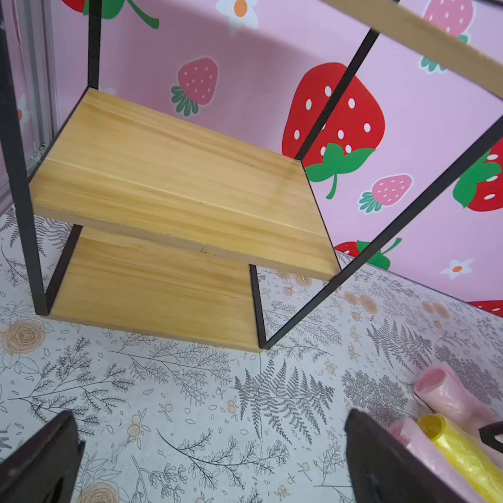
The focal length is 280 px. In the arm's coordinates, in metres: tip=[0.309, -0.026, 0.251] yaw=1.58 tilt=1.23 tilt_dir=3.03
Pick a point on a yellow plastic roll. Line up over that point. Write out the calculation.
Yellow plastic roll: at (451, 441)
Spot straight below the gripper: (136, 493)
Gap right in the picture ≈ 0.388 m
Gap up in the picture ≈ 0.058 m
Picture right, in the arm's axes = (cos(yaw), sin(yaw)) = (cos(1.58), sin(1.58)) = (-0.009, 1.000)
Picture up, in the arm's axes = (-sin(yaw), cos(yaw)) = (-1.000, -0.009)
Move = gap right * picture right + gap up * picture up = 0.388 * (-0.009, 1.000) + 0.058 * (-1.000, -0.009) = (-0.061, 0.387) m
New position = tip + move = (0.309, -0.026) + (-0.061, 0.387) = (0.248, 0.361) m
Length of the move = sqrt((-0.061)^2 + 0.387^2) = 0.392 m
Lined up before the move (within 0.02 m)? 0.392 >= 0.02, so no
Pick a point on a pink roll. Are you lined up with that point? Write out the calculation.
Pink roll: at (404, 428)
Spot straight below the gripper: (136, 493)
Gap right in the picture ≈ 0.328 m
Gap up in the picture ≈ 0.070 m
Picture right, in the arm's axes = (cos(yaw), sin(yaw)) = (cos(1.58), sin(1.58)) = (-0.009, 1.000)
Picture up, in the arm's axes = (-sin(yaw), cos(yaw)) = (-1.000, -0.009)
Move = gap right * picture right + gap up * picture up = 0.328 * (-0.009, 1.000) + 0.070 * (-1.000, -0.009) = (-0.073, 0.327) m
New position = tip + move = (0.309, -0.026) + (-0.073, 0.327) = (0.236, 0.301) m
Length of the move = sqrt((-0.073)^2 + 0.327^2) = 0.335 m
Lined up (within 0.02 m)? 0.335 >= 0.02, so no
